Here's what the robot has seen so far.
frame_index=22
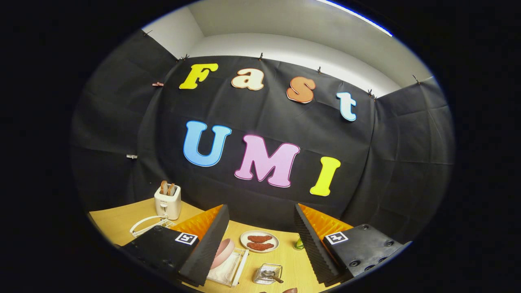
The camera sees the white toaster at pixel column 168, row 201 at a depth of 18in.
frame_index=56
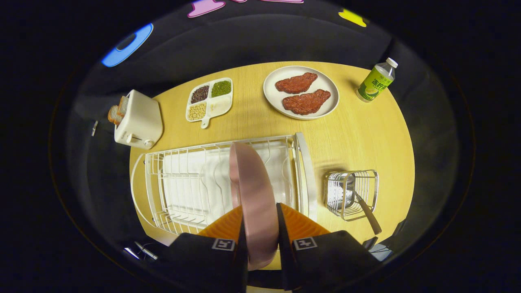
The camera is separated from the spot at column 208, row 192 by 11in.
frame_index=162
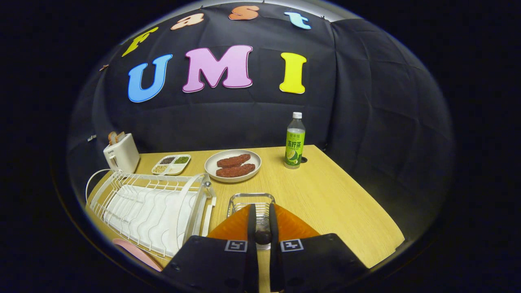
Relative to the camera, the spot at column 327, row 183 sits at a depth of 15in.
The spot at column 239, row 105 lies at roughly 24in from the camera.
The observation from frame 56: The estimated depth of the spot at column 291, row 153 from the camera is 11in.
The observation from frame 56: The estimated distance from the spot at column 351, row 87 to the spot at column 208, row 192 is 21in.
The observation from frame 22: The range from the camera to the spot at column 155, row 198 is 17in.
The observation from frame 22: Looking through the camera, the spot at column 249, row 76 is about 32in away.
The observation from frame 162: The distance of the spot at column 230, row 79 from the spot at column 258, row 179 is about 21in.
